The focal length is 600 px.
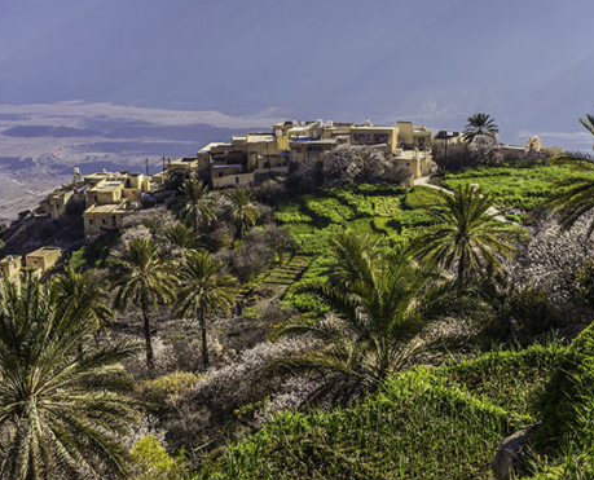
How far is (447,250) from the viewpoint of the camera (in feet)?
87.0

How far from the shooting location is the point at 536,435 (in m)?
9.27

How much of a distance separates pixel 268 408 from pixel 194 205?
127ft

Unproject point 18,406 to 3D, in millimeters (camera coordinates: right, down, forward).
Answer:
(-6278, 3750, 13623)

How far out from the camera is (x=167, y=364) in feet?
124

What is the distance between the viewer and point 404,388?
43.0 feet

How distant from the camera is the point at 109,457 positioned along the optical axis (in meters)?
13.9

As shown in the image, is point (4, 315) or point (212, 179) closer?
point (4, 315)

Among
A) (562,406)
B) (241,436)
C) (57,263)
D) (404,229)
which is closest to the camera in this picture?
(562,406)

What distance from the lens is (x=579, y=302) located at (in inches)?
778

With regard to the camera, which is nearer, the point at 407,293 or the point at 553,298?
the point at 407,293

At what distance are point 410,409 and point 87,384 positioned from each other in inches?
319

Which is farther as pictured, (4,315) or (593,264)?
(593,264)

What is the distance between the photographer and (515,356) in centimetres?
1411

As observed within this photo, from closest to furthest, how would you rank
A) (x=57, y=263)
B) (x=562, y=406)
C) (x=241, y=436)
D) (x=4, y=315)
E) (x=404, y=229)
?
(x=562, y=406) < (x=4, y=315) < (x=241, y=436) < (x=404, y=229) < (x=57, y=263)

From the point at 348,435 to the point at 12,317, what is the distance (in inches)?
305

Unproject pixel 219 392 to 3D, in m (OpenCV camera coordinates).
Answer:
(-3.43, 6.68, 26.63)

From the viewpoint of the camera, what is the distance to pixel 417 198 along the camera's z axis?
5976 centimetres

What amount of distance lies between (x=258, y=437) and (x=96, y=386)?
5.48m

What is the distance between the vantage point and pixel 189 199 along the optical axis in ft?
198

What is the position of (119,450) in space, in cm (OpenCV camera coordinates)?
(-421, 498, 1439)

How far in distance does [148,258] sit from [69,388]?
19.7 meters

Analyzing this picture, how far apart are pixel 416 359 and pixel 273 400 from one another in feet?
25.0
